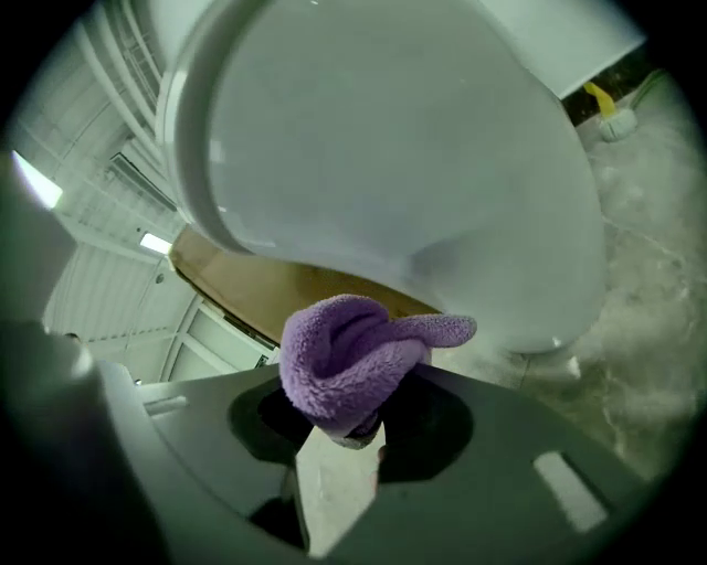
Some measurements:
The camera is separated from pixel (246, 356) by 326.4 cm.
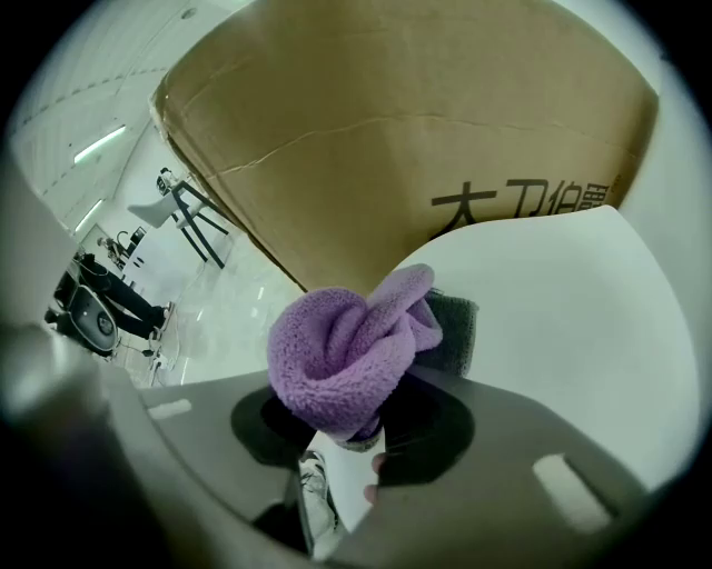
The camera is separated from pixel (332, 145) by 11.8 cm.
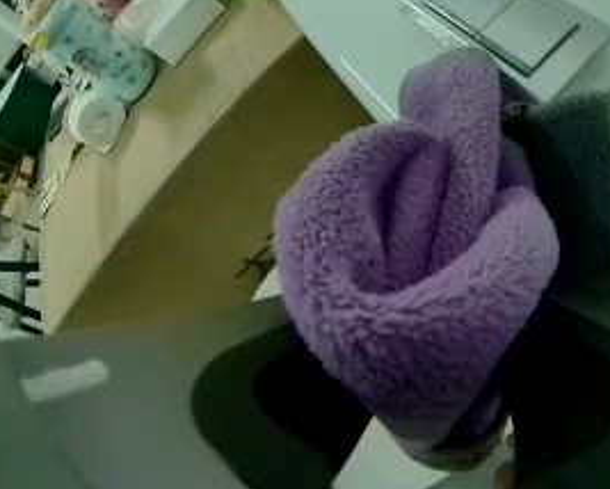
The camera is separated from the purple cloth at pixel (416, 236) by 7.4 cm.
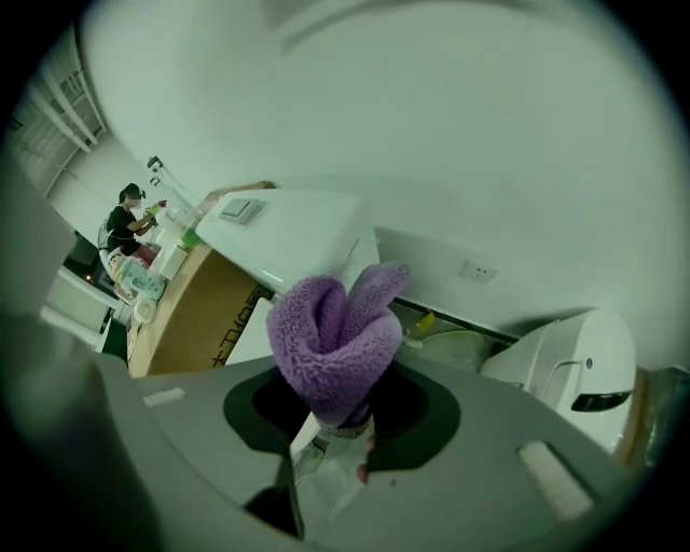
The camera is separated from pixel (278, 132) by 27.0 cm.
